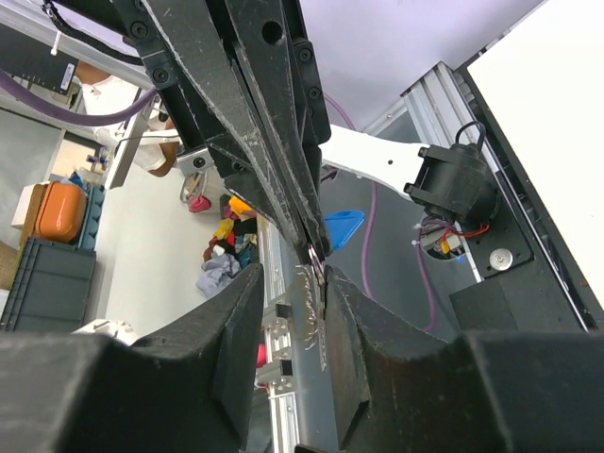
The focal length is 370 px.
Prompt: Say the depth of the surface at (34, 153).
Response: ~2616 mm.

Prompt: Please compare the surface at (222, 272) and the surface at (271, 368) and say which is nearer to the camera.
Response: The surface at (271, 368).

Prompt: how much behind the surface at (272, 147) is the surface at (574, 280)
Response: ~297 mm.

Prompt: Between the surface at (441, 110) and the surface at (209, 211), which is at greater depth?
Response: The surface at (209, 211).

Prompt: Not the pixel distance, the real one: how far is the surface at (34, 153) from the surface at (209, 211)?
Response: ~1292 mm.

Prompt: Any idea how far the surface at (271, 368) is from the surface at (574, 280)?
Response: ~558 mm.

